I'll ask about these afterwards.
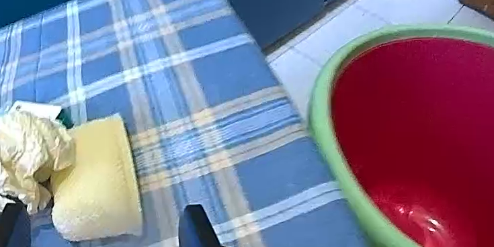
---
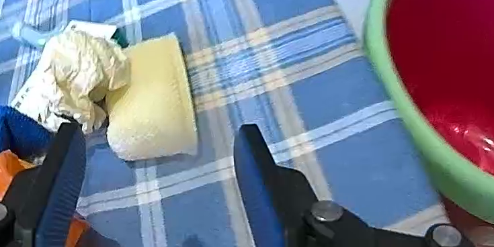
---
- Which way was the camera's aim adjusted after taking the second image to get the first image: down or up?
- Up
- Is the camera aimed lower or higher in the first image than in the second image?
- Higher
